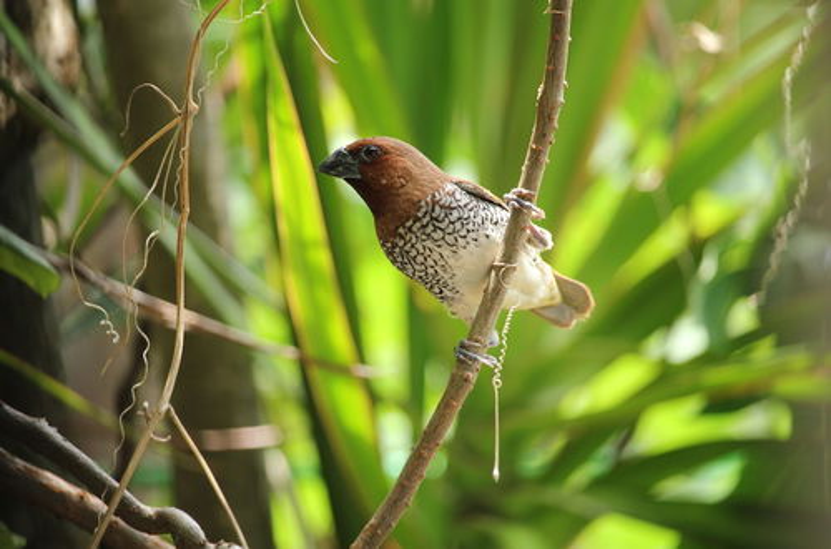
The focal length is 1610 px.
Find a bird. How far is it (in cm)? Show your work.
Location: (454, 230)
Edge pixels: (334, 150), (584, 316)
Apparent span = sqrt((584 - 334)^2 + (316 - 150)^2) = 300 px
Actual span ≈ 9.9 cm
Distance from the camera = focal length * actual span / apparent span = 1610 * 9.9 / 300 = 53.1 cm
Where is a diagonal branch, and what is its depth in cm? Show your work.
Location: (193, 316)
Edge pixels: (40, 250), (369, 376)
Apparent span = sqrt((369 - 40)^2 + (376 - 250)^2) = 352 px
Actual span ≈ 13.3 cm
Distance from the camera = focal length * actual span / apparent span = 1610 * 13.3 / 352 = 60.8 cm
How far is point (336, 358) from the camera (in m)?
0.656
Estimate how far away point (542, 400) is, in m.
0.772
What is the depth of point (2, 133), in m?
0.605
